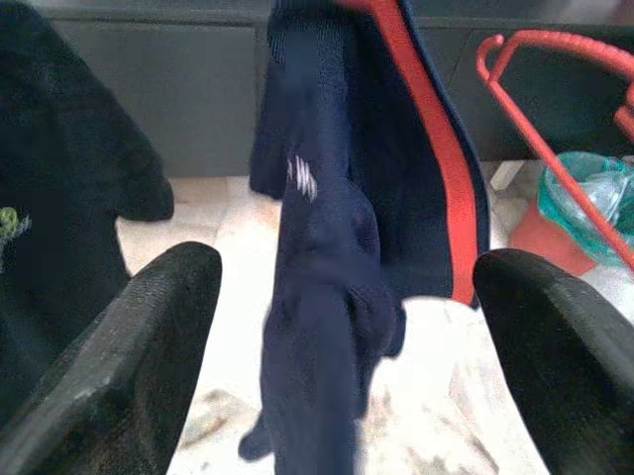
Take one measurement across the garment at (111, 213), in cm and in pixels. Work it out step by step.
True span: about 15.5 cm
Endpoints: (16, 213), (171, 213)
Apparent span = 171 - 16 = 155 px
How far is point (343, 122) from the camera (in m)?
0.143
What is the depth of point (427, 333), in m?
0.900
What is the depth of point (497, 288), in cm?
8.9
